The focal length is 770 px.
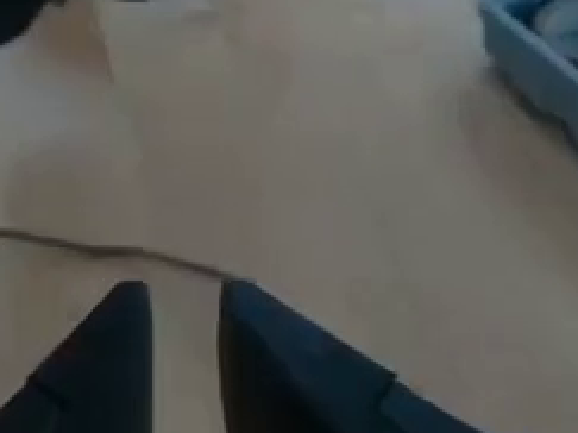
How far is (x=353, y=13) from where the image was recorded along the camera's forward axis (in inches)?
11.56

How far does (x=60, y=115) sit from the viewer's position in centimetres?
25.9

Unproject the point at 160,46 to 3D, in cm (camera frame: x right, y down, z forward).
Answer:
(-4.8, -6.3, 28.3)

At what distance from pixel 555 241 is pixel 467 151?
0.038 metres

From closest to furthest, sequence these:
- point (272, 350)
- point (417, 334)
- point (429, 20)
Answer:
point (272, 350) < point (417, 334) < point (429, 20)

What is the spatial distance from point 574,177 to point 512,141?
0.065 ft

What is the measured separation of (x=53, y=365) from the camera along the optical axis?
75 millimetres

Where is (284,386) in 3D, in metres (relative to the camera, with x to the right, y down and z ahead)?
(-0.001, 0.017, 0.079)

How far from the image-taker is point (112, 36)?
0.287 metres

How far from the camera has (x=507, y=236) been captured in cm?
22.7

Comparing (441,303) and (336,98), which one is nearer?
(441,303)

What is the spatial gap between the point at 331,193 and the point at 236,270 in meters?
0.039

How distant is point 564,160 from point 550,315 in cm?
5.5

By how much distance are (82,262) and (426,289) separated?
3.70 inches

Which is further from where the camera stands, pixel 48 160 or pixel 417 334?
pixel 48 160

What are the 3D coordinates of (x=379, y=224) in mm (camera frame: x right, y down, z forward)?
(24, 2, 229)

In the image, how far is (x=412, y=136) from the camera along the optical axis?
0.251m

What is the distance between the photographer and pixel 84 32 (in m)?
0.290

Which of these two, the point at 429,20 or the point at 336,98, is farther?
the point at 429,20

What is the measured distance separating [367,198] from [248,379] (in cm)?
15.0

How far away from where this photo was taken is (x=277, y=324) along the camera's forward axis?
0.301ft

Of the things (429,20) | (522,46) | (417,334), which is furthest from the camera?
(429,20)

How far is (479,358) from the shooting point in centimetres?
20.3
